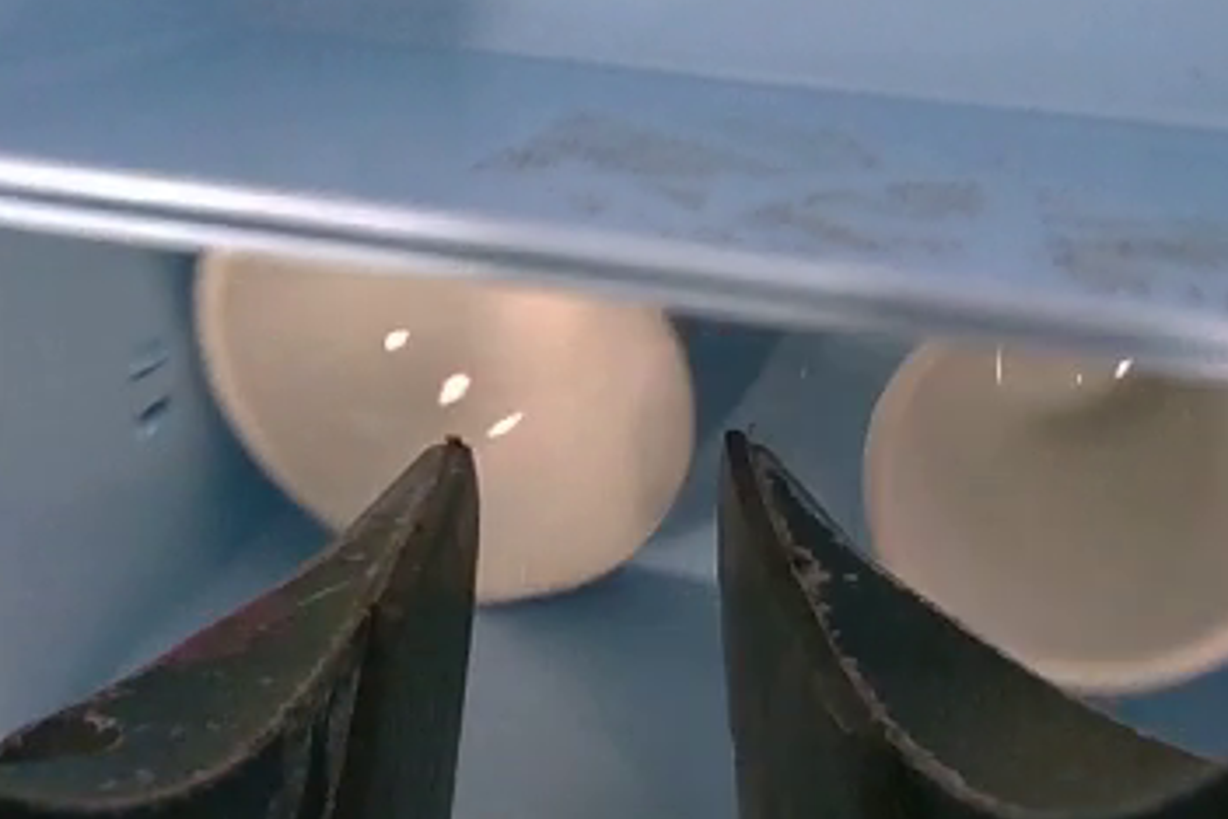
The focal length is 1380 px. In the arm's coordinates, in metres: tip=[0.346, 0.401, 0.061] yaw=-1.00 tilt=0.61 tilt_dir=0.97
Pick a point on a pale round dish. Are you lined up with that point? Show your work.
Pale round dish: at (341, 369)
Going straight down, the gripper lands at: (628, 431)
Offset right in the picture ≈ -0.036 m
Offset up in the picture ≈ 0.003 m
Picture right, in the arm's axes = (cos(yaw), sin(yaw)) = (cos(-1.00), sin(-1.00)) = (0.540, -0.841)
Picture up, in the arm's axes = (-sin(yaw), cos(yaw)) = (0.841, 0.540)
Move = offset right · picture right + offset up · picture up = -0.036 · (0.540, -0.841) + 0.003 · (0.841, 0.540) = (-0.017, 0.032) m
Target = tip + move = (0.346, 0.401) + (-0.017, 0.032) = (0.329, 0.433) m
Distance to move = √((-0.017)² + 0.032²) = 0.036 m
Lined up (within 0.02 m)? 0.036 ≥ 0.02, so no
